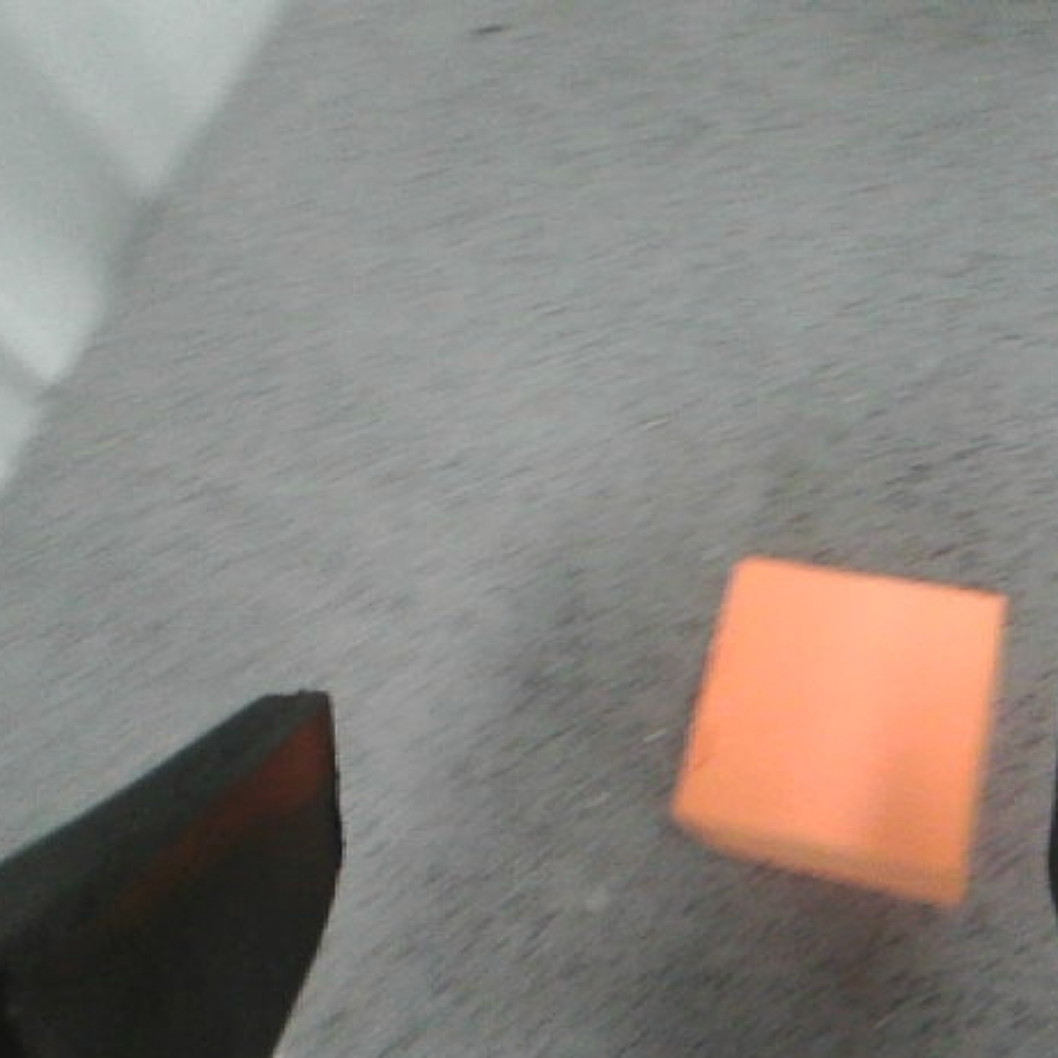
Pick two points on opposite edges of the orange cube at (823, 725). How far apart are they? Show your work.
Actual size ≈ 6.3 cm
Opposite edges: (697, 705), (987, 751)
Size in pixels = √((987 − 697)² + (751 − 705)²) = 294 px
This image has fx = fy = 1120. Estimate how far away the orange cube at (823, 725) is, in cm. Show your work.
Distance from the camera = focal length × actual size ÷ size in pixels = 1120 × 6.3 ÷ 294 = 24.0 cm
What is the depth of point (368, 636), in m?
0.35
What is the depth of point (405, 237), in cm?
42.4
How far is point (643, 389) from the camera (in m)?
0.37
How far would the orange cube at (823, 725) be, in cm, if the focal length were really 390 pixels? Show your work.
Distance from the camera = focal length × actual size ÷ size in pixels = 390 × 6.3 ÷ 294 = 8.4 cm
